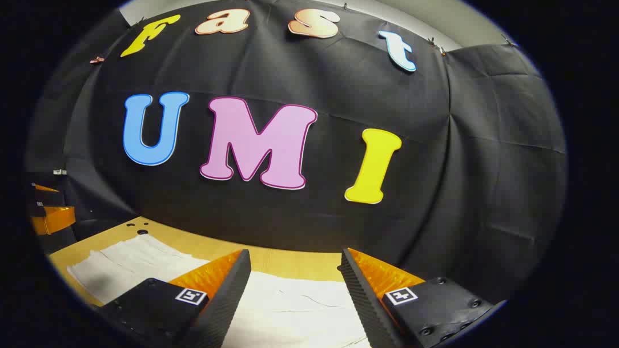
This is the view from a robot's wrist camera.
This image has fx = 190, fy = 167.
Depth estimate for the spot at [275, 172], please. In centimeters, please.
56.6 centimeters
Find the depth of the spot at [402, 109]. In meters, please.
0.607 meters
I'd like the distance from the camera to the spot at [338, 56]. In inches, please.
20.7 inches
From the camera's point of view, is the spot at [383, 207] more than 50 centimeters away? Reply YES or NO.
YES
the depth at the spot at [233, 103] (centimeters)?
49.8 centimeters
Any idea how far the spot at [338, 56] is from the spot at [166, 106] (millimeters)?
650 millimeters
